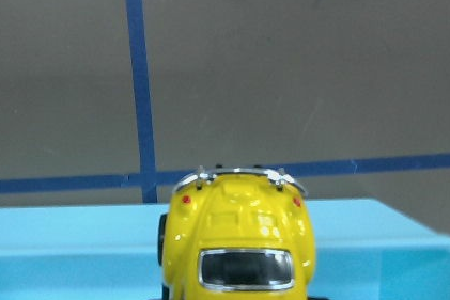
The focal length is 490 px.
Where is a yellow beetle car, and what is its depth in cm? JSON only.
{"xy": [236, 252], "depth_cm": 13.4}
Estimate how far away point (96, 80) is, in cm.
32.0
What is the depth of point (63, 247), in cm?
24.4
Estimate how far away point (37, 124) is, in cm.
32.6
